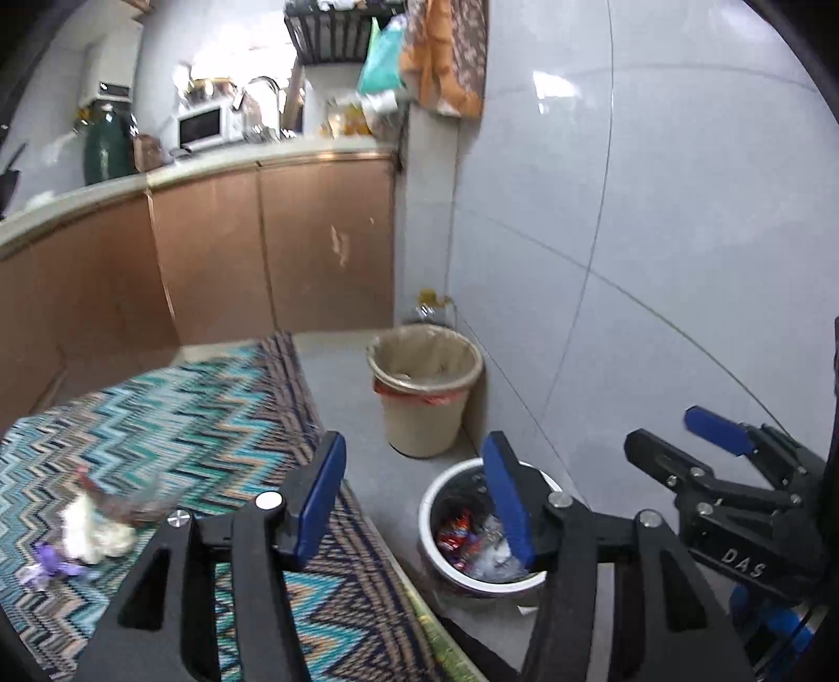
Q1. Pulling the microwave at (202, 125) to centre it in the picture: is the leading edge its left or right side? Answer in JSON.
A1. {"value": "right"}

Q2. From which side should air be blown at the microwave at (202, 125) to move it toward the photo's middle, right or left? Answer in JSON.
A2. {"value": "left"}

